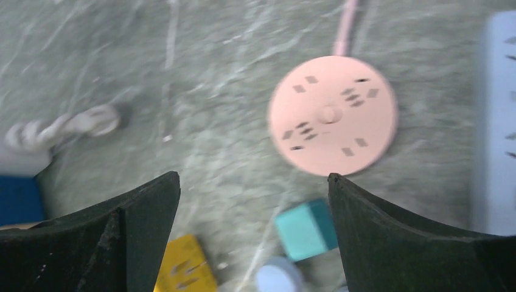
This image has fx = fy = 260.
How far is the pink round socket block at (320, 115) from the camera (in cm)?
20.6
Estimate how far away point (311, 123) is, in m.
0.22
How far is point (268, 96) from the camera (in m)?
0.26
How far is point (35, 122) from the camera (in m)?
0.26
